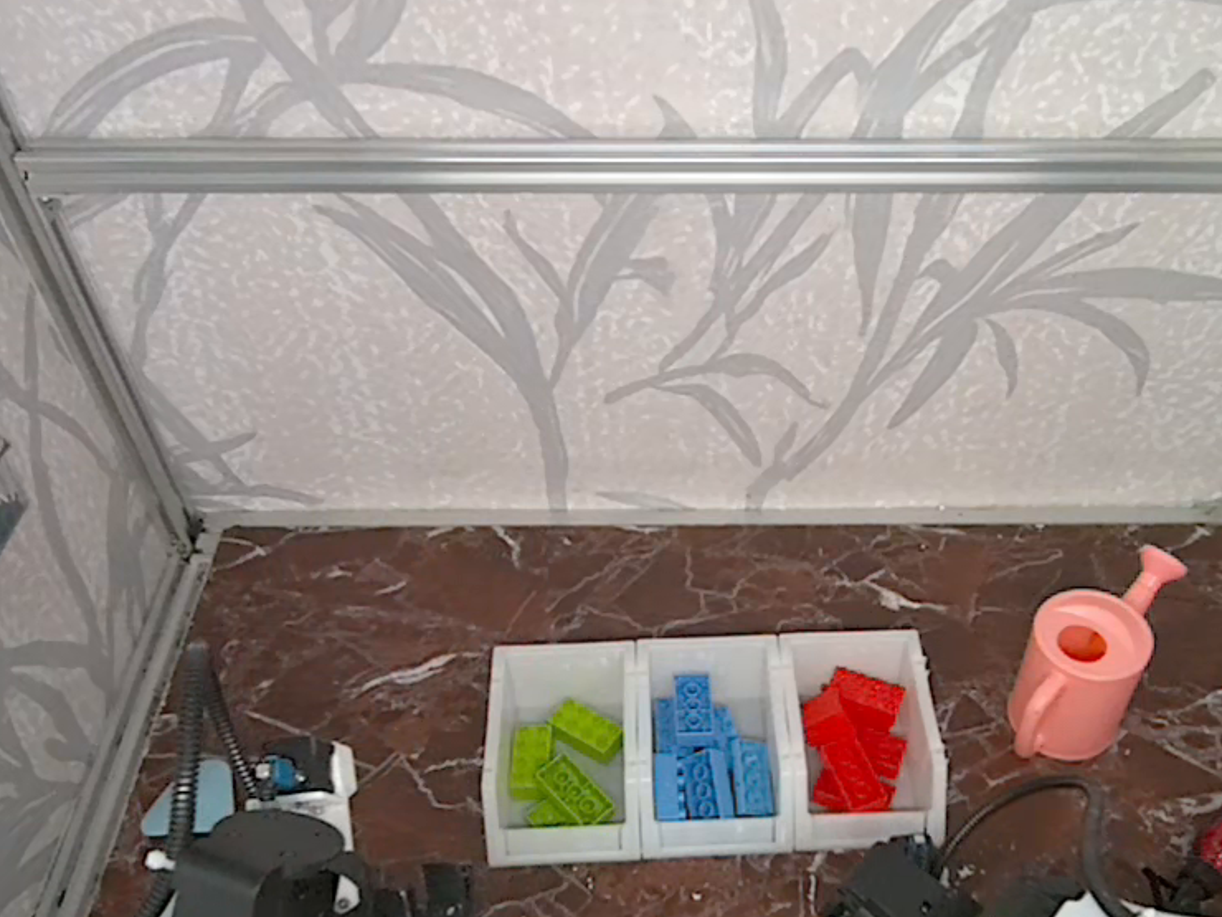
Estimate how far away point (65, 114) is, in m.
0.942
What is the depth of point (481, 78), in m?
0.928
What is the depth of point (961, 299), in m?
1.089
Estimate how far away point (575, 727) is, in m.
1.046
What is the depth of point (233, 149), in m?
0.957
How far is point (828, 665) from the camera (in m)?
1.059
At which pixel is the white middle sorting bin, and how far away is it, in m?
(737, 671), 1.063 m
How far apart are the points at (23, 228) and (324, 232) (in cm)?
23.0
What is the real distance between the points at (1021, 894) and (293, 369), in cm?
82.5
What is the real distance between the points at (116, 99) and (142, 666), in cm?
51.4
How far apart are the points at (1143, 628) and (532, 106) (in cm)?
63.8
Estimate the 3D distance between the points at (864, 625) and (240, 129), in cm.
67.8
